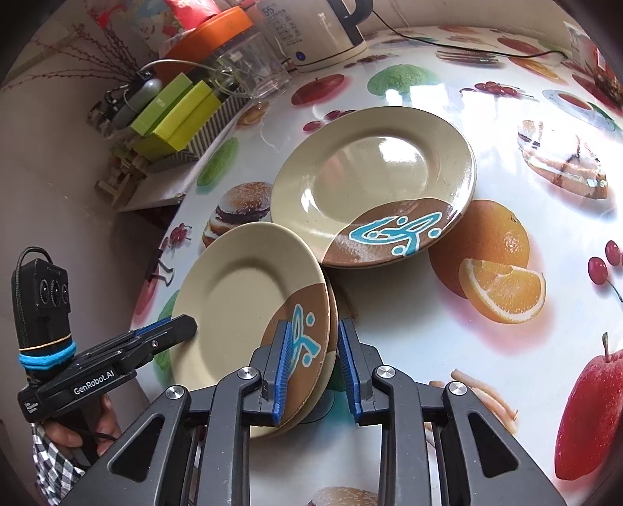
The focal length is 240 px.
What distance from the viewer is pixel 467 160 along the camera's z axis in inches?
4.37

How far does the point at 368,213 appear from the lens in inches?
5.64

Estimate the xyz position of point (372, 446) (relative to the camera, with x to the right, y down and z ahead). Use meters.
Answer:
(0.032, 0.097, 0.096)

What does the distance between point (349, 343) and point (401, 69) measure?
1.029 ft

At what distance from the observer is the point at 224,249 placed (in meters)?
0.174

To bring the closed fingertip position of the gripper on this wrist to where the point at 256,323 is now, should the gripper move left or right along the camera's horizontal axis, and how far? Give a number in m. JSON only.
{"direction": "left", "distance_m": 0.035}

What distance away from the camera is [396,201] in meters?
0.137

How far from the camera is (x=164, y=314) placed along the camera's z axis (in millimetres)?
232

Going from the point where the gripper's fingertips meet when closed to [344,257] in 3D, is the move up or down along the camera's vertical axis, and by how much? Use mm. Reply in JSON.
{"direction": "up", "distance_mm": 40}

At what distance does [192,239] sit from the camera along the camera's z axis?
0.255 meters

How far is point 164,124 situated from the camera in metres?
0.321

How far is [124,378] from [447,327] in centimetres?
19.0

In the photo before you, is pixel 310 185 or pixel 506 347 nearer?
pixel 506 347

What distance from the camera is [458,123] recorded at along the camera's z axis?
0.144m

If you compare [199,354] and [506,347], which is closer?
[506,347]

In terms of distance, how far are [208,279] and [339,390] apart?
129 millimetres

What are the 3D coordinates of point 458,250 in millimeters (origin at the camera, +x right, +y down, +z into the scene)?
(83, -7, 116)

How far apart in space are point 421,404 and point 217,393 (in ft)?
0.223

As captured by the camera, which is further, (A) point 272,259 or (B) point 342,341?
(A) point 272,259

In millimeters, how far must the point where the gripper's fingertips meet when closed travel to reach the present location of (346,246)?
50

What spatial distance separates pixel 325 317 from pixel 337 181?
0.102 metres

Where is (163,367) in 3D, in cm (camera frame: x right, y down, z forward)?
(-15.5, 10.9, 20.0)

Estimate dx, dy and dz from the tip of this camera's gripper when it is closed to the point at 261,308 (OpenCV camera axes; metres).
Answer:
(-0.032, -0.008, 0.017)

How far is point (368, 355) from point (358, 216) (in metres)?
0.088

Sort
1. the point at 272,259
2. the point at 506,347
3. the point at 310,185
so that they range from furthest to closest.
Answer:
the point at 310,185
the point at 272,259
the point at 506,347

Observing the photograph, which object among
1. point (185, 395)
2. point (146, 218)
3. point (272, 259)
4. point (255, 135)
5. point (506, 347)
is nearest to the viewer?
point (185, 395)

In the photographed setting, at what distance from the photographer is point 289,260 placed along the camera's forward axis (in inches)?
5.53
